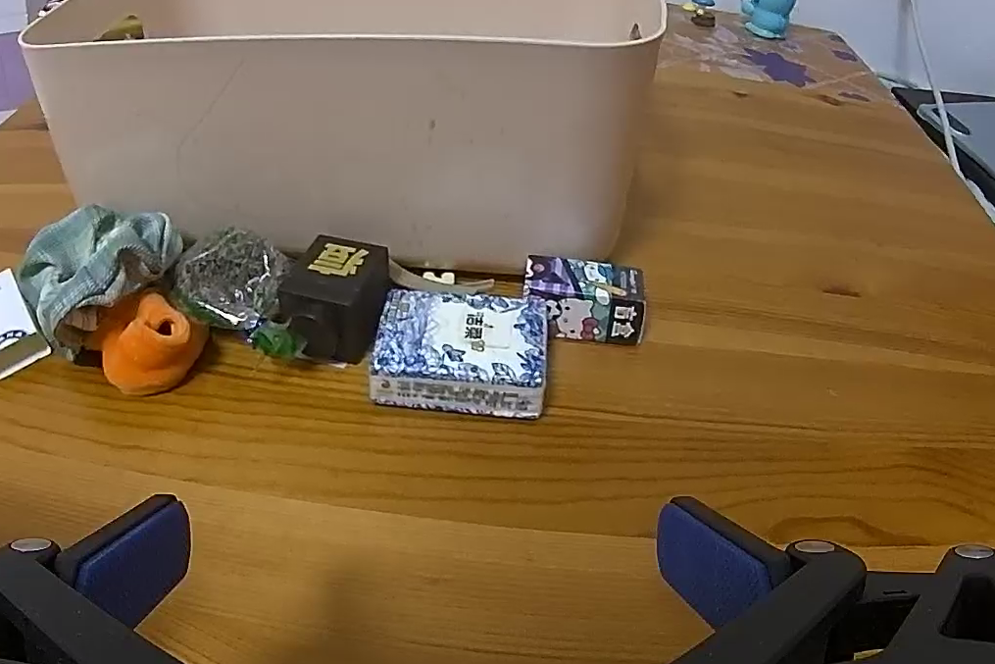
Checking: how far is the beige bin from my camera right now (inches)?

Approximately 10.2 in.

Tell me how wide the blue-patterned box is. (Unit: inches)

Approximately 2.5 in.

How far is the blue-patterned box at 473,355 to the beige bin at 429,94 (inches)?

Approximately 3.8 in.

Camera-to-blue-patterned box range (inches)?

Approximately 10.4 in.

